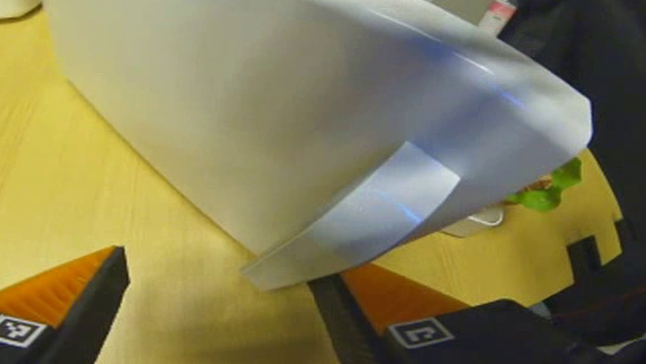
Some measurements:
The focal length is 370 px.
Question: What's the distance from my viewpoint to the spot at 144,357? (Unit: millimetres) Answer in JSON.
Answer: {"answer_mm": 185}

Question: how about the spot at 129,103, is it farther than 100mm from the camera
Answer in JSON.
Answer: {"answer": true}

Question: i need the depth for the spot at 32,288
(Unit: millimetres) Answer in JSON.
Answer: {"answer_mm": 88}

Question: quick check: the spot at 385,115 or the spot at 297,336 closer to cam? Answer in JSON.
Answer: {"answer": "spot at 385,115"}

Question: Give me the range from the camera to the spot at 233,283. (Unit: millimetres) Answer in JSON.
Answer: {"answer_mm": 236}

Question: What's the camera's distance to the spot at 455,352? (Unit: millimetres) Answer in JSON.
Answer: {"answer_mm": 79}

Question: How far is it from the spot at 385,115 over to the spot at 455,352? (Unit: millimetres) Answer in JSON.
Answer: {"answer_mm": 73}

